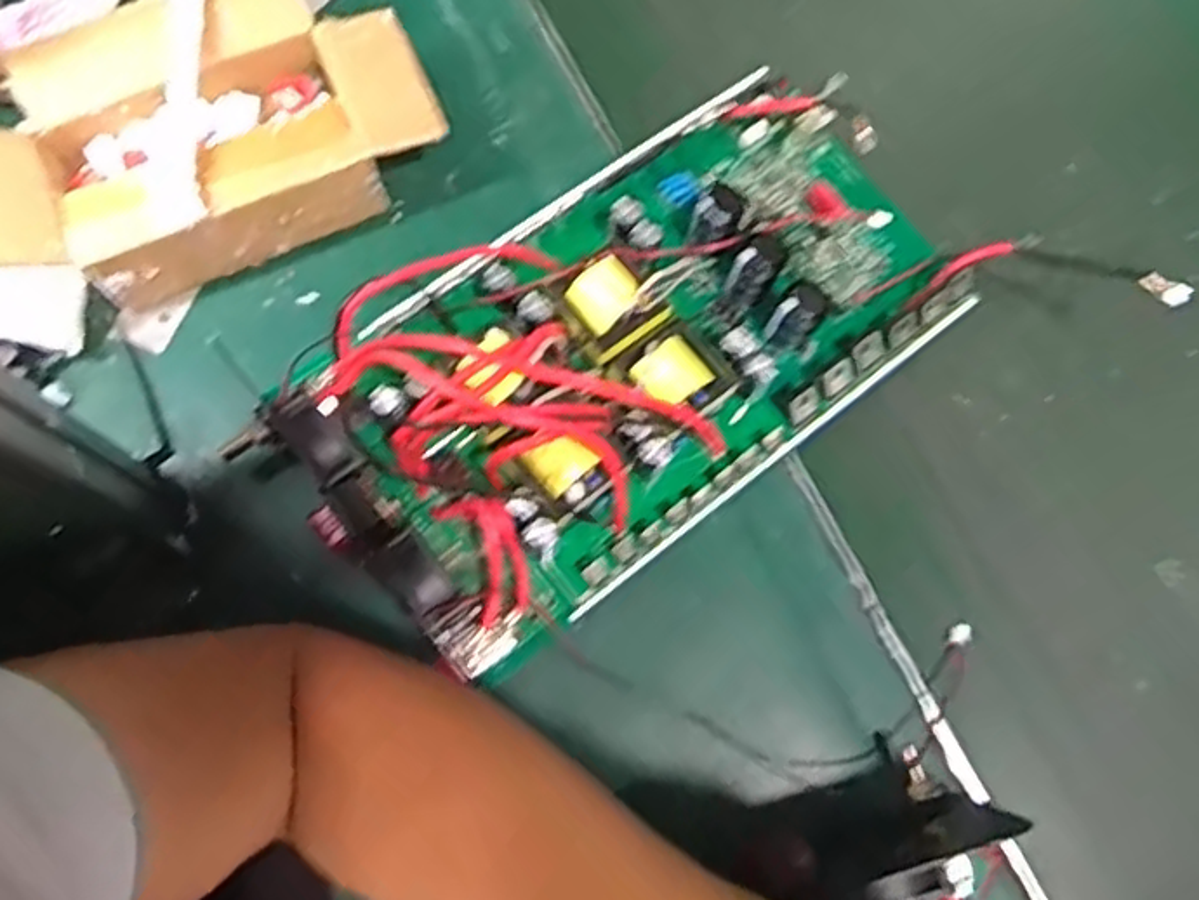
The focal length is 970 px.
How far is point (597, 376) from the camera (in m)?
0.451
